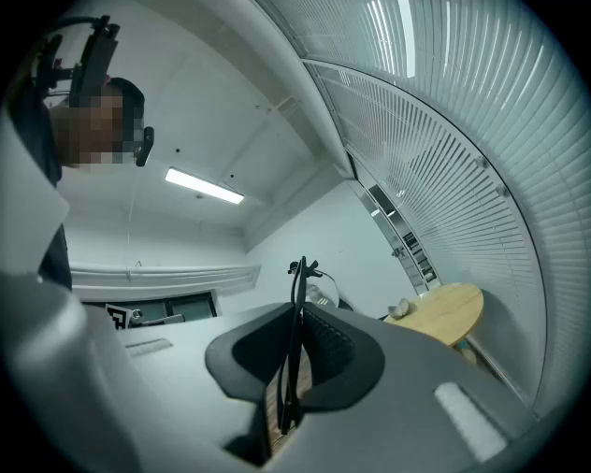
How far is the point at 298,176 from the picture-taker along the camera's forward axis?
296.2 centimetres

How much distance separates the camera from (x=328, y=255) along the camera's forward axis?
2.48m

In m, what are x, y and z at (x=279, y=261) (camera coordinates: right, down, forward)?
(-0.357, 0.541, 3.042)

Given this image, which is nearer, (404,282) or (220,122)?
(220,122)

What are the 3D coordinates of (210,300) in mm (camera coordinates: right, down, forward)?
(-1824, 1381, 2648)

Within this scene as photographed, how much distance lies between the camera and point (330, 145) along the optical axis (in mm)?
1927

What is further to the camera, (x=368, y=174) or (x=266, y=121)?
(x=266, y=121)

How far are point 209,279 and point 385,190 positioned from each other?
10.846 ft

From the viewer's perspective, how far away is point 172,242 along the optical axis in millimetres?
2286

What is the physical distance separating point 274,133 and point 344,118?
1461 mm

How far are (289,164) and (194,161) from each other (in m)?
1.75

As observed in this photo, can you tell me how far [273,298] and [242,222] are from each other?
7.002 ft

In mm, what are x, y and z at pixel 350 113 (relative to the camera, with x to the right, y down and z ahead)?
(398, -905, 799)

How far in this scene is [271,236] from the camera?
10.579 ft

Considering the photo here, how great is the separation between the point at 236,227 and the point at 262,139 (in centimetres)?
246.6

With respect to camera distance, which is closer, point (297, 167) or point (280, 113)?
point (280, 113)

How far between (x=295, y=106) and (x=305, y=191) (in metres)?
1.63

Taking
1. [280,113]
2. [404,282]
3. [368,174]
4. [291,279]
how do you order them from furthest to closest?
[291,279] > [404,282] > [280,113] > [368,174]

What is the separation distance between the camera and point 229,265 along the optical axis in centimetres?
279.4

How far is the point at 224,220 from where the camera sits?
331.6cm

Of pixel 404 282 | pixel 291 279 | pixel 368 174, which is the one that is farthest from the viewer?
pixel 291 279

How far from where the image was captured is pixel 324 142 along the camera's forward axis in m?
2.27

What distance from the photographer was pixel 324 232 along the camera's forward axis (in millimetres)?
2567
